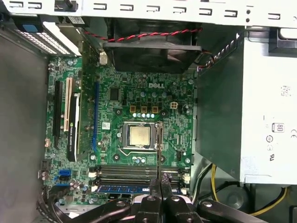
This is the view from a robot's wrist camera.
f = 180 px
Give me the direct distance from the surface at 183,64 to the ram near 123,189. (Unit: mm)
About 206 mm apart.
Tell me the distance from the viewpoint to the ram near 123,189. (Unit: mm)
It's about 287 mm away.
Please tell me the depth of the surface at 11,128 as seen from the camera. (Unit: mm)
About 229 mm.
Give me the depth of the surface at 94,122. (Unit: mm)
Close to 291 mm.
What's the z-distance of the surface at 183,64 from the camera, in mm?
Maybe 218 mm.
